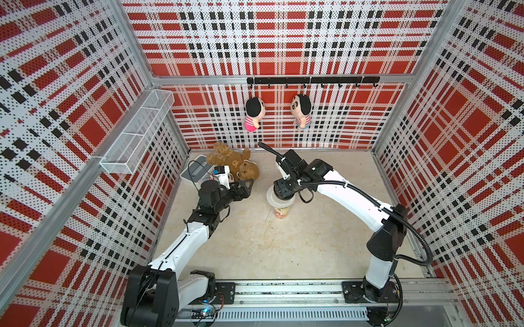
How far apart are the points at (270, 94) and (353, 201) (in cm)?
71.4
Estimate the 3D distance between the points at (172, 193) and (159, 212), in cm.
13.5
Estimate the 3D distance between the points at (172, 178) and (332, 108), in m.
0.965
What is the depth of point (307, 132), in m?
1.214
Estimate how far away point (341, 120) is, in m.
1.138
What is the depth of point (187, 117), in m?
1.098
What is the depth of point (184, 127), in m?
1.141
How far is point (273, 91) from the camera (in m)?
0.986
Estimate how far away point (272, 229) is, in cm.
91.4
